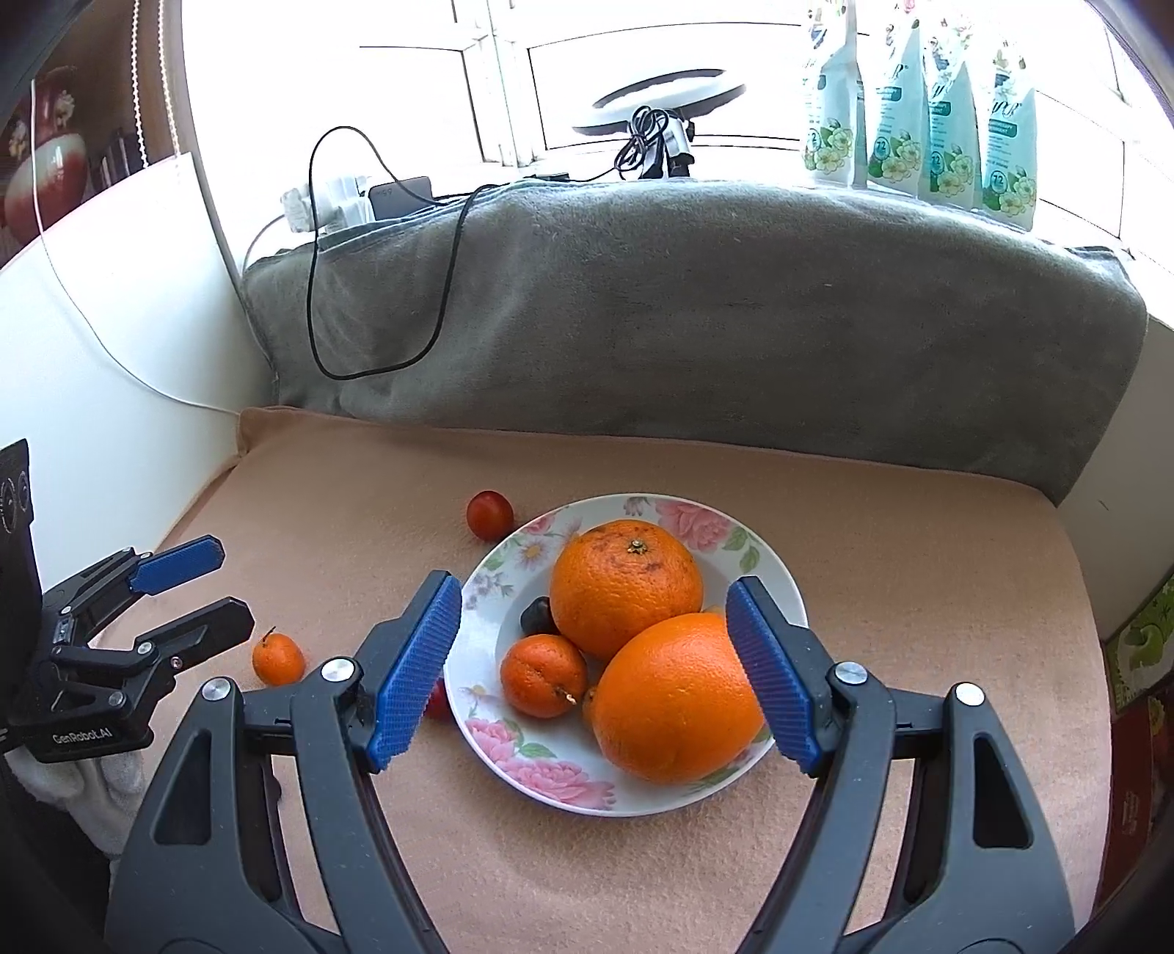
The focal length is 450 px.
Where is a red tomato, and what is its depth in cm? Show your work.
Pixel: (491, 514)
Endpoints: (472, 530), (508, 501)
Size in pixels = √((508 − 472)² + (530 − 501)²) = 46 px
Physical size ≈ 3.1 cm
Distance from the camera = focal length × physical size / size in pixels = 450 × 3.1 / 46 = 30.3 cm
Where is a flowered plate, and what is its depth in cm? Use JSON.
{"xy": [552, 759], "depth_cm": 16.9}
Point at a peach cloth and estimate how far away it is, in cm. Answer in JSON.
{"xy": [935, 577], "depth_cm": 20.9}
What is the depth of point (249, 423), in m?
0.430
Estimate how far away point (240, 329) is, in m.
0.409
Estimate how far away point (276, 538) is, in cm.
32.7
